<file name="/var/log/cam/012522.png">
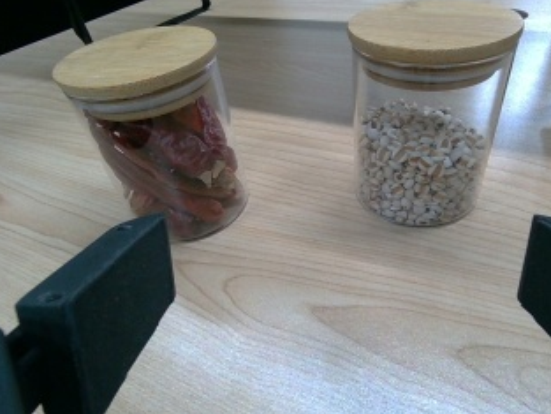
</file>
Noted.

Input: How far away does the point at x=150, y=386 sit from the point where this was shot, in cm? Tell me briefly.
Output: Approximately 15.0 centimeters.
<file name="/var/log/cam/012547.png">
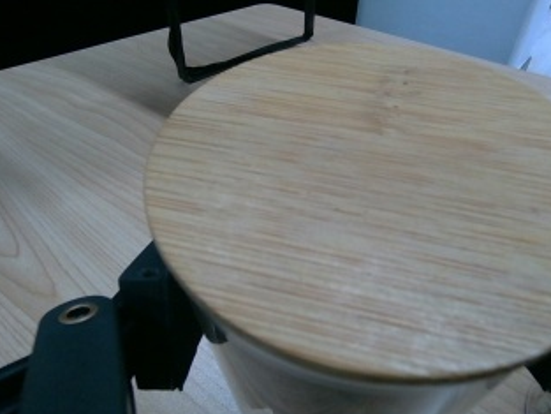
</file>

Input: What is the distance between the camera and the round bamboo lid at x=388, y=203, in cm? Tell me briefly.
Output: Somewhere near 6.8 centimeters.
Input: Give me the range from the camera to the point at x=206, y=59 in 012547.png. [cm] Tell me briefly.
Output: Maybe 37.7 centimeters.
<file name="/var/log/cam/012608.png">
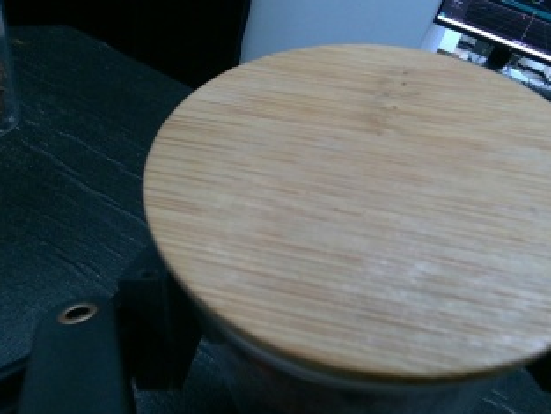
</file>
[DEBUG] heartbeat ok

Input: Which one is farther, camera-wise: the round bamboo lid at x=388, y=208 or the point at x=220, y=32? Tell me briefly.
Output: The point at x=220, y=32 is the more distant one.
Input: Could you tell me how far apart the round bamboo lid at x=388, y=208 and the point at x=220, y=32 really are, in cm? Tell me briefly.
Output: My estimate is 150.6 centimeters.
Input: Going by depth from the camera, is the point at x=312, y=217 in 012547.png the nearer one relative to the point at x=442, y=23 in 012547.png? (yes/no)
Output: yes
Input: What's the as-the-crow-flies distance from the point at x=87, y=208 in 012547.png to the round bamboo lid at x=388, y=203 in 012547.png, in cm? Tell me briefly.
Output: About 18.3 centimeters, straight-line.
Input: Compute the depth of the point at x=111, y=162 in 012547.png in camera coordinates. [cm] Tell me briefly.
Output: Close to 24.0 centimeters.
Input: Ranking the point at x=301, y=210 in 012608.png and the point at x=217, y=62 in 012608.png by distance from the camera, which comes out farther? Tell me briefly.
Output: The point at x=217, y=62 in 012608.png lies farther out.
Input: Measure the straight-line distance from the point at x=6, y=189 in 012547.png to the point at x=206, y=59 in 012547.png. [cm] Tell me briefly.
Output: 22.0 centimeters
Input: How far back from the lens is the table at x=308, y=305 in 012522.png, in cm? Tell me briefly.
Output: I'd say 16.7 centimeters.
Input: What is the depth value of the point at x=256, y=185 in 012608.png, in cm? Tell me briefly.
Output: Somewhere near 7.4 centimeters.
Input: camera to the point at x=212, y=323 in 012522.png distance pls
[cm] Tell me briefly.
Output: Roughly 16.7 centimeters.
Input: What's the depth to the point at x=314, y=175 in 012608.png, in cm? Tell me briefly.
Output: 7.5 centimeters or so.
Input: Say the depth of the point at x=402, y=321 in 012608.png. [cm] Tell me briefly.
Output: About 5.4 centimeters from the camera.
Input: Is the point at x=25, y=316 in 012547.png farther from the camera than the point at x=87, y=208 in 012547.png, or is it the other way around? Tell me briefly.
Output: The point at x=87, y=208 in 012547.png, by depth.
